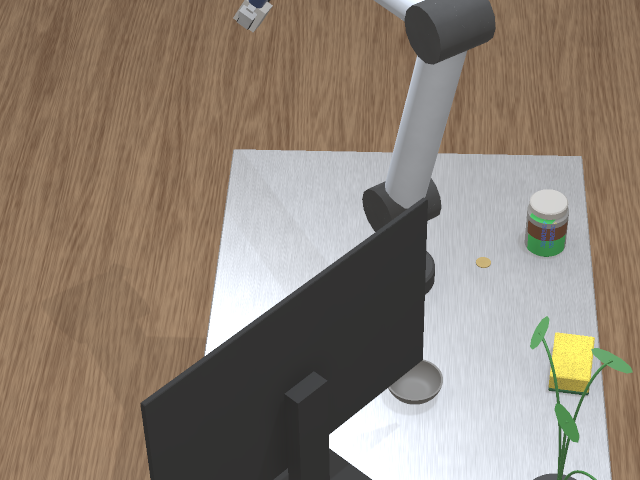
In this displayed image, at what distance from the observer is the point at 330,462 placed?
247.7 cm

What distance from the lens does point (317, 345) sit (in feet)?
7.288

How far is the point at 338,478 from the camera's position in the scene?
245.5 cm

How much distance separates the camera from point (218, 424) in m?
2.134

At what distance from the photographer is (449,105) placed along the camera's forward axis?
243.1 centimetres

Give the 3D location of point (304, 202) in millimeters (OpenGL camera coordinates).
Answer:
(-27, 64, -2914)

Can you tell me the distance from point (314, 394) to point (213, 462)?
0.530 feet

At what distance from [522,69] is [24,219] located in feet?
4.199

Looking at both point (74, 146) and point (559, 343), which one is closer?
point (559, 343)

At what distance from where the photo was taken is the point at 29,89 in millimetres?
4181

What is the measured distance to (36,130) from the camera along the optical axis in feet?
13.329

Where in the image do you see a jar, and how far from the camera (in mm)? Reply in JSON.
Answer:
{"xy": [547, 223], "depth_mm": 2746}

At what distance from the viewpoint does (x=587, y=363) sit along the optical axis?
2.578 m

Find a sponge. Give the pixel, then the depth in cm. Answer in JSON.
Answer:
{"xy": [572, 363], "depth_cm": 257.8}

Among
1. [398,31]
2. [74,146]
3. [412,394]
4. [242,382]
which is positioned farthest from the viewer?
[398,31]

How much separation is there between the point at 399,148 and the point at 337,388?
0.406 meters

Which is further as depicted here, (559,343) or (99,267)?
(99,267)

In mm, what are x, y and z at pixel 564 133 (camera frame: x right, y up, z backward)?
(577, 251, -4017)

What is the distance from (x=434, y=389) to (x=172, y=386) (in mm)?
662
